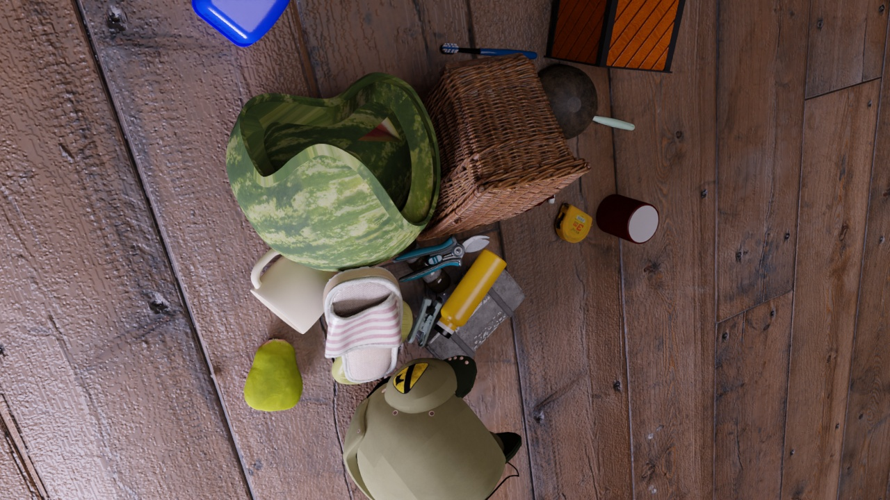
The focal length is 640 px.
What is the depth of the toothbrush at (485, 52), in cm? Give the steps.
Edges: (439, 48), (537, 54)
True size parallel to the image plane ≈ 14.9 cm
Size in the image = √((537 − 439)² + (54 − 48)²) = 98 px
Distance = focal length × true size / size in the image = 640 × 14.9 / 98 = 97.3 cm
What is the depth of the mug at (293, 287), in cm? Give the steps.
Edges: (250, 278), (322, 304)
True size parallel to the image plane ≈ 10.7 cm
Size in the image = √((322 − 250)² + (304 − 278)²) = 77 px
Distance = focal length × true size / size in the image = 640 × 10.7 / 77 = 88.9 cm
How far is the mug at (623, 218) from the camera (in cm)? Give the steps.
Edges: (596, 209), (657, 229)
True size parallel to the image plane ≈ 11.3 cm
Size in the image = √((657 − 596)² + (229 − 209)²) = 64 px
Distance = focal length × true size / size in the image = 640 × 11.3 / 64 = 113.0 cm
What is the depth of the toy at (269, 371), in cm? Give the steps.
Edges: (272, 339), (272, 411)
True size parallel to the image plane ≈ 10.7 cm
Size in the image = 411 − 339 = 72 px
Distance = focal length × true size / size in the image = 640 × 10.7 / 72 = 95.1 cm
